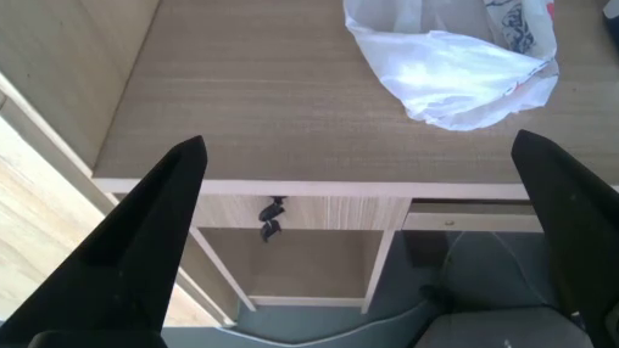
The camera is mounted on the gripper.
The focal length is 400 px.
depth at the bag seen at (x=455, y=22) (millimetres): 507
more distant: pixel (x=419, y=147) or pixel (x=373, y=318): pixel (x=373, y=318)
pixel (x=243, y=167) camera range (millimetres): 401
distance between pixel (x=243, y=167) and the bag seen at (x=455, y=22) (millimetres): 327
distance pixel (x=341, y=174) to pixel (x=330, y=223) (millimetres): 129
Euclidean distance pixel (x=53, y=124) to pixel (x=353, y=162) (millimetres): 267
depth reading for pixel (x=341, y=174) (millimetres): 394
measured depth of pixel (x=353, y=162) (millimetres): 401
